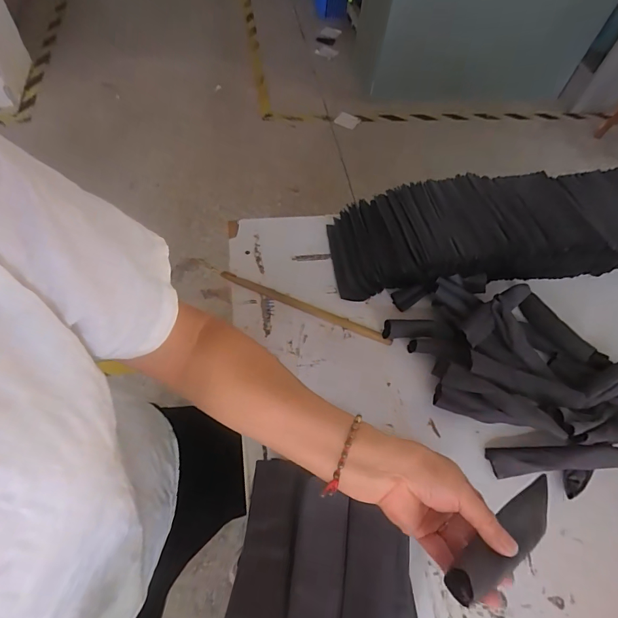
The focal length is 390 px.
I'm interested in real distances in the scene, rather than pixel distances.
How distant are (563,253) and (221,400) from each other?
538 mm

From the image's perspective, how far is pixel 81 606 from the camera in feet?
0.944

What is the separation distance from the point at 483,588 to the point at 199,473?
40.9 cm

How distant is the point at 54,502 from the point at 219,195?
7.236 feet

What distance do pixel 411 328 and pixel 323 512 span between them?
0.277 m

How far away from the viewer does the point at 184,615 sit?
994 millimetres

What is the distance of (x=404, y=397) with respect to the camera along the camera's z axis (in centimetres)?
53.1

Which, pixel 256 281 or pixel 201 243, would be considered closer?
pixel 256 281

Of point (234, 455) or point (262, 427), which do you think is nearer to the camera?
point (262, 427)

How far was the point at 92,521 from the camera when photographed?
0.847 ft

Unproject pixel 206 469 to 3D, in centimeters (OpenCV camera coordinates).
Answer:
(-15.2, 23.7, 58.4)

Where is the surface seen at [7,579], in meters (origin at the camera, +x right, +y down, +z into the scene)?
(-0.156, 0.140, 0.204)

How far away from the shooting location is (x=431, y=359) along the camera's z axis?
0.552 metres

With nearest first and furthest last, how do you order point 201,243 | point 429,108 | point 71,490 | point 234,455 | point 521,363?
point 71,490
point 521,363
point 234,455
point 201,243
point 429,108

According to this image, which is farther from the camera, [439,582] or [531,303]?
[531,303]

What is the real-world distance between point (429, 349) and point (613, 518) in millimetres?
283

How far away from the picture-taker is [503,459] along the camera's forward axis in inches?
18.91

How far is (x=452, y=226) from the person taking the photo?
0.556 m

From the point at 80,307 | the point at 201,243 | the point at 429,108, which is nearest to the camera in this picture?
the point at 80,307

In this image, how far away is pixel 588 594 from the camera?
0.432 m

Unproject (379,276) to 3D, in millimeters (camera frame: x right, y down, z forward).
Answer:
(105, -48, 588)

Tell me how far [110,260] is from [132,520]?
0.683ft

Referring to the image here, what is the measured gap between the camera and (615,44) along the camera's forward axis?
2080 mm
